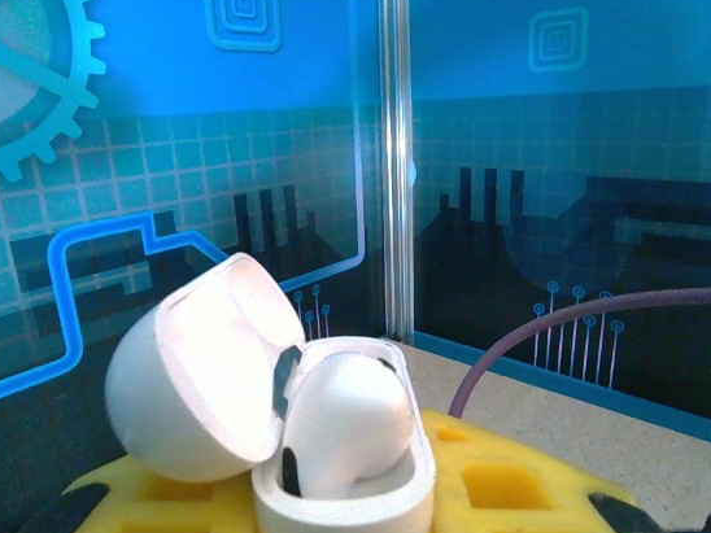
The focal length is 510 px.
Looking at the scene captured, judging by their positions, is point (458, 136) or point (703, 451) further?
point (458, 136)

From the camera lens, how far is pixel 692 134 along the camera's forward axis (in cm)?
59.2

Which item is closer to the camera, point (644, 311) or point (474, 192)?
point (644, 311)

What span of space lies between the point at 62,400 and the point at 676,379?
2.448ft

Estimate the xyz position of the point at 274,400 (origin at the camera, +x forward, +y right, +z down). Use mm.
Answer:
(67, -11, 18)

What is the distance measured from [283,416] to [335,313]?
78.1 cm

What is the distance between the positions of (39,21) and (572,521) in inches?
22.76

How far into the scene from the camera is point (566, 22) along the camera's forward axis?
0.648m

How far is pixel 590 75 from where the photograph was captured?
2.114 ft

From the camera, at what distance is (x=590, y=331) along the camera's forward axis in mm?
731

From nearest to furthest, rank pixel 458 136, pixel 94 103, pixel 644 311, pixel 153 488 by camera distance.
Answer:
1. pixel 153 488
2. pixel 94 103
3. pixel 644 311
4. pixel 458 136

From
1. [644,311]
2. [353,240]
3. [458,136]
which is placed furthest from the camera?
[353,240]

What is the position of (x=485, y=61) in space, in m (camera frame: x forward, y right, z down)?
(0.729, 0.190, -0.299)

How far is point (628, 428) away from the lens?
0.634m

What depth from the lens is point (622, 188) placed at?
656 millimetres

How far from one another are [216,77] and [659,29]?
0.529 meters

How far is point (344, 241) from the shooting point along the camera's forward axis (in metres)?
0.828

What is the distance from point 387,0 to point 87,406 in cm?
71.2

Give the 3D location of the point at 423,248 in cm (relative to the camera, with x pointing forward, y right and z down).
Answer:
(89.4, 11.9, -3.3)

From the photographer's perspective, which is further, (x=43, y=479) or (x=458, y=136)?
(x=458, y=136)

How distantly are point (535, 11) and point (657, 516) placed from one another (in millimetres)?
610

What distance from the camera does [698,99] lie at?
0.579 m

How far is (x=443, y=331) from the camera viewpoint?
36.03 inches
